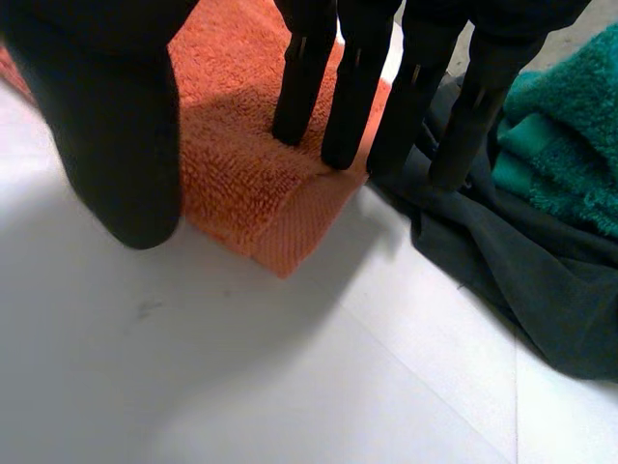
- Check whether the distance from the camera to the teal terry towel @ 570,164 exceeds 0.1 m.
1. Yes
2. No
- 1.
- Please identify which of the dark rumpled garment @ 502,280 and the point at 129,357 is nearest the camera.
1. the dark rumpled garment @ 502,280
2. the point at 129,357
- 2.
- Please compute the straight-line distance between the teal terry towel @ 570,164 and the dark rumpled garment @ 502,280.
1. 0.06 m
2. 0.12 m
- 1.
